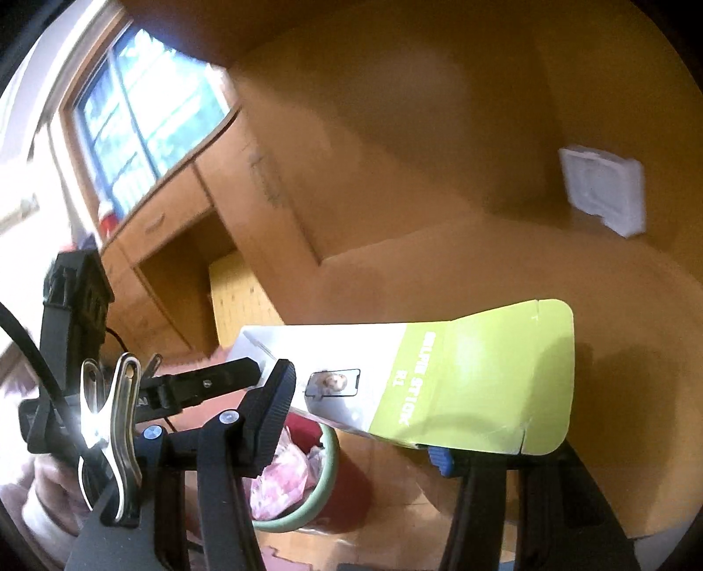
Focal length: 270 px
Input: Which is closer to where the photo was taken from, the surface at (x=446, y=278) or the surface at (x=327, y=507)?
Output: The surface at (x=446, y=278)
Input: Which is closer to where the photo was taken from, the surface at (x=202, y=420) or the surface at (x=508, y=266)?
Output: The surface at (x=508, y=266)
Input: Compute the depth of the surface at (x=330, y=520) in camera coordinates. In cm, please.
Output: 35.5 cm
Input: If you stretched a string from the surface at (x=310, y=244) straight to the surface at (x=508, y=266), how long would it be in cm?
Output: 26.5 cm
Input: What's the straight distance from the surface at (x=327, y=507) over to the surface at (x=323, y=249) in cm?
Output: 43.0 cm
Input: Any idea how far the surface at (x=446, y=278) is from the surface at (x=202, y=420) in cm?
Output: 107.0 cm
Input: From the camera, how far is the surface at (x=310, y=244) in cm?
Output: 38.3 cm
